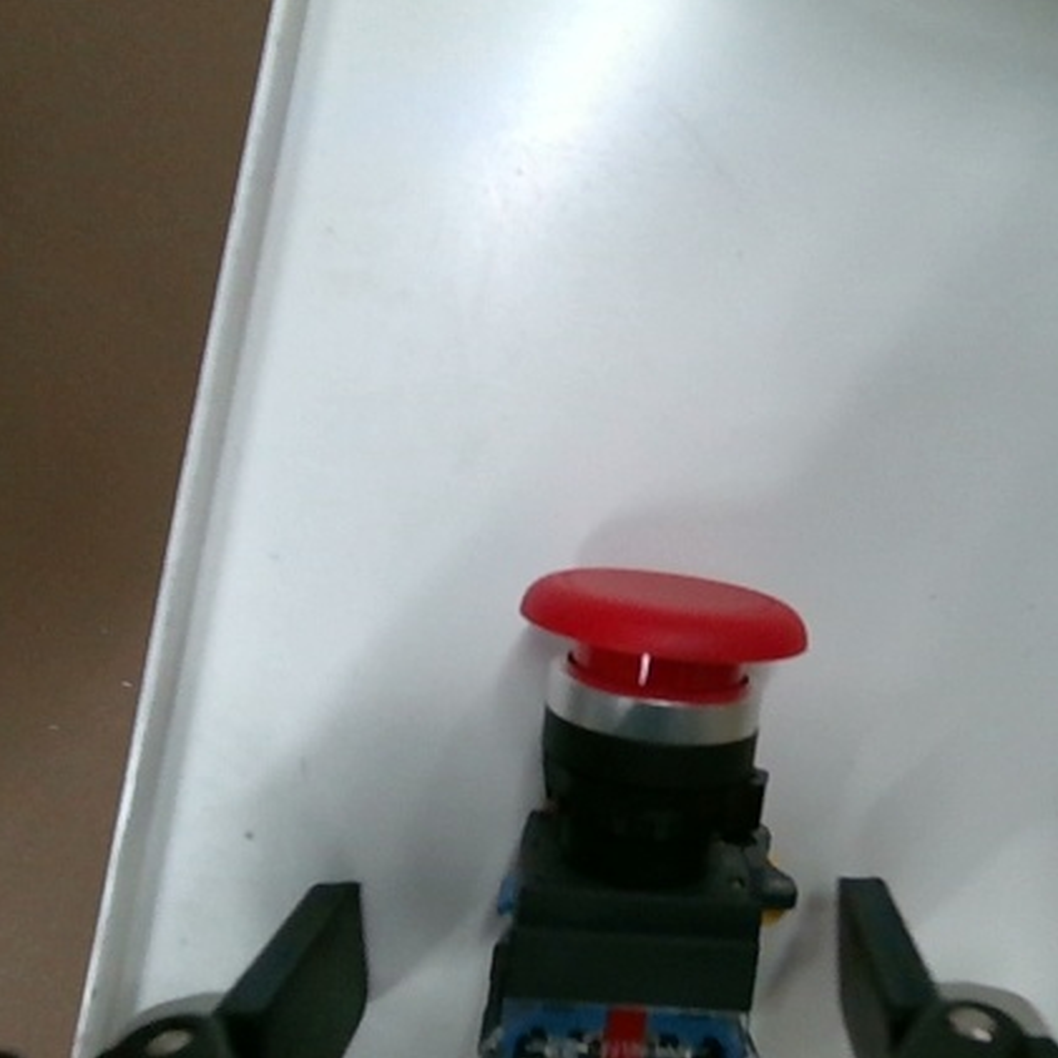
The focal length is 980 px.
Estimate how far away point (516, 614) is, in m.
0.150
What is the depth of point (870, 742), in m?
0.158
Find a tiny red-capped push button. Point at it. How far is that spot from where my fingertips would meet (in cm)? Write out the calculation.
Where the fingertips would meet: at (600, 913), depth ≈ 16.4 cm
Tiny red-capped push button: at (672, 637), depth ≈ 11.6 cm
Forward = object depth - fingertip depth = 11.6 - 16.4 = -4.8 cm
Right of the fingertips ≈ 1.2 cm
Down from the fingertips ≈ -5.0 cm
Total distance = sqrt(forward^2 + right^2 + down^2) = sqrt((-4.8)^2 + 1.2^2 + (-5.0)^2) = 7.0 cm
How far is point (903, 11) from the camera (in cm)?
14.7
